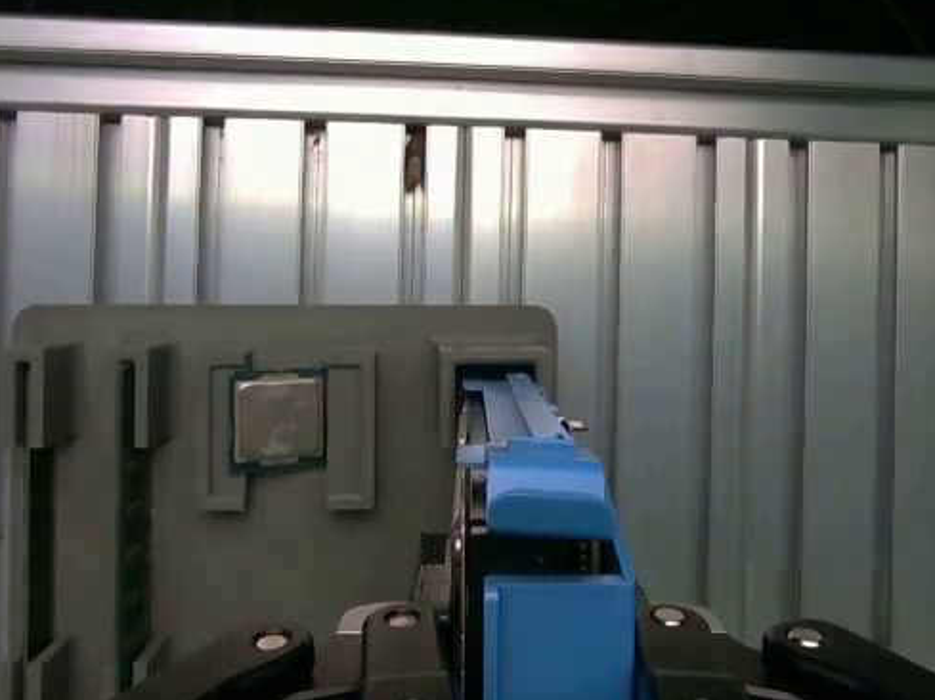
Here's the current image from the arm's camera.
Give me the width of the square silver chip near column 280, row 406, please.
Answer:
~3.2 centimeters
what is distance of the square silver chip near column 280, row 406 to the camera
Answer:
~28.1 centimeters
